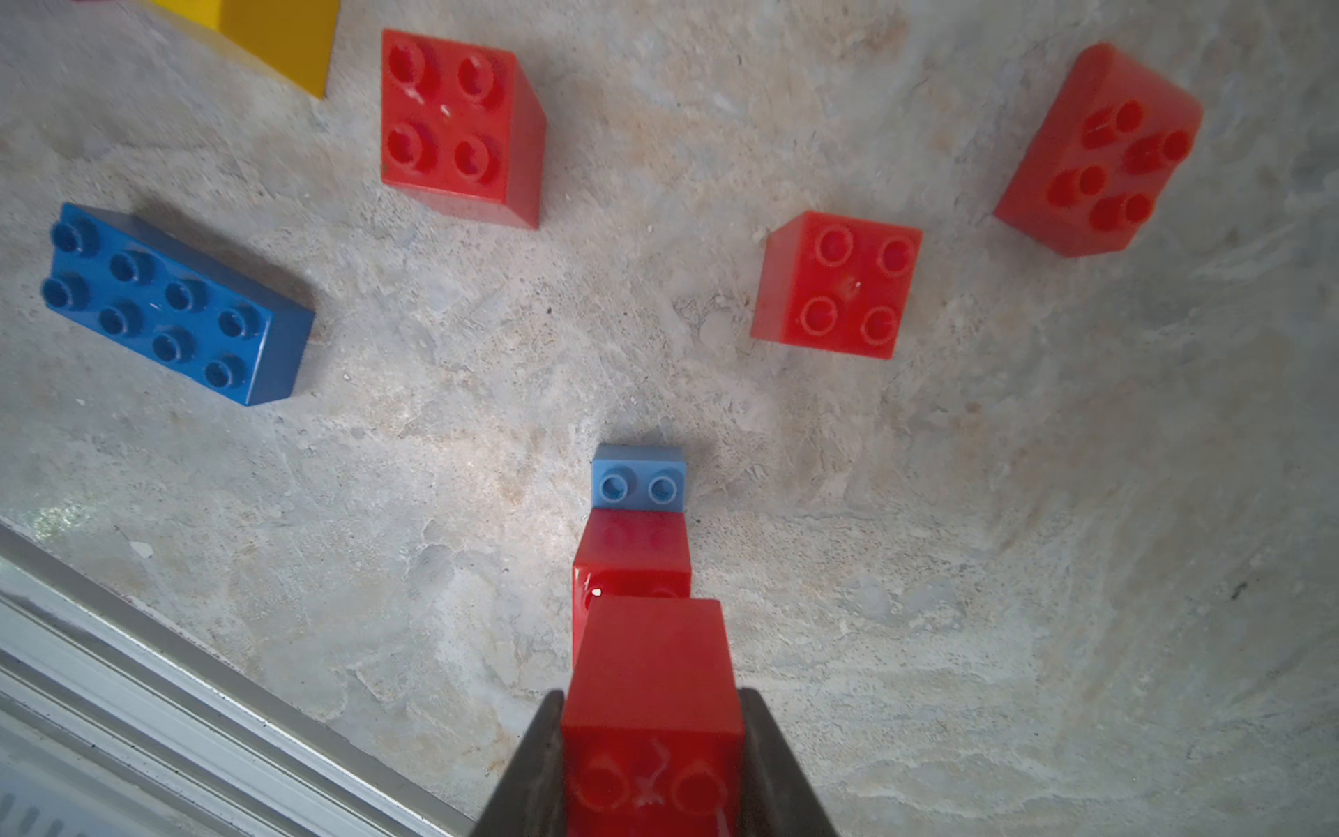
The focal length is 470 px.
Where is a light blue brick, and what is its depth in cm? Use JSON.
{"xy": [636, 479], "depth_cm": 15.7}
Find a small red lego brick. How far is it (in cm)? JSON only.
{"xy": [652, 674], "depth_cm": 8.7}
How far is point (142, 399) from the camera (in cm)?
17.0
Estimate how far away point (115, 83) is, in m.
0.146
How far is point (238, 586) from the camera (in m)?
0.188
